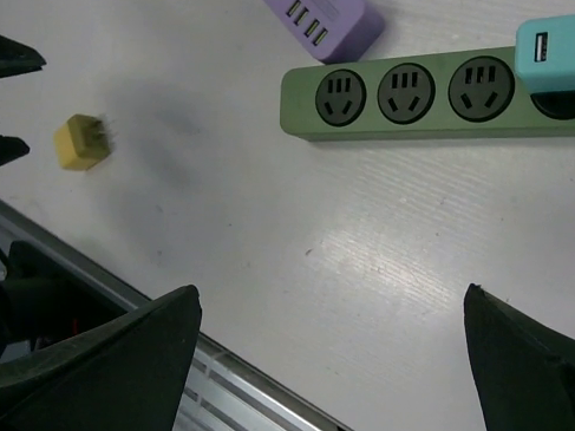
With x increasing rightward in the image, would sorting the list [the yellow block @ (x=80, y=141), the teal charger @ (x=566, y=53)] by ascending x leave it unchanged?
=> yes
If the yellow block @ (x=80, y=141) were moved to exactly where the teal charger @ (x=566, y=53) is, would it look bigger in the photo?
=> yes
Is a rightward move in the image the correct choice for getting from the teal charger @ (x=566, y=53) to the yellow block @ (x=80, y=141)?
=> no
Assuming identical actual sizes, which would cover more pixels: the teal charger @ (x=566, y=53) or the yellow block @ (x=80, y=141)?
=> the teal charger
